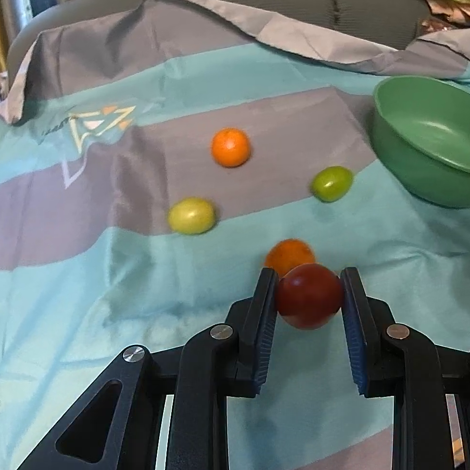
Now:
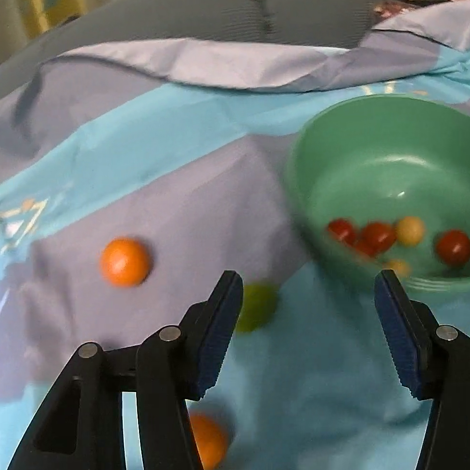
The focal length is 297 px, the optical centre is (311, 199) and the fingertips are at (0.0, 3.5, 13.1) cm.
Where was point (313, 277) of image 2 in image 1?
[381, 170]
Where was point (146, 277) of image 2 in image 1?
[244, 162]
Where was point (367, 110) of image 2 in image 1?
[421, 85]
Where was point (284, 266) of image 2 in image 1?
[359, 163]
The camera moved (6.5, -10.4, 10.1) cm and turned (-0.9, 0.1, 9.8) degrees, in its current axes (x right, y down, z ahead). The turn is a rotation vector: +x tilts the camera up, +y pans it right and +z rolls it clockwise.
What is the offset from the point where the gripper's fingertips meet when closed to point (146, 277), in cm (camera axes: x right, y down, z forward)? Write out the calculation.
Match in image 1: (244, 162)
Lens distortion: too large to triangulate
Depth by eye ≈ 23.2 cm
Right of the camera ≈ -14.9 cm
Down from the camera ≈ 7.0 cm
Offset = (right, down, depth) - fingertips = (-14.9, 7.0, 23.2) - (0.0, 3.5, 13.1) = (-14.9, 3.5, 10.1) cm
Between the fingers? no
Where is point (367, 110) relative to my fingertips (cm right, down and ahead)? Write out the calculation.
Match in image 1: (421, 85)
Lens distortion: too large to triangulate
Depth by eye ≈ 27.7 cm
Right of the camera ≈ 5.4 cm
Down from the camera ≈ -8.7 cm
Offset = (right, down, depth) - fingertips = (5.4, -8.7, 27.7) - (0.0, 3.5, 13.1) = (5.4, -12.2, 14.6) cm
Between the fingers? no
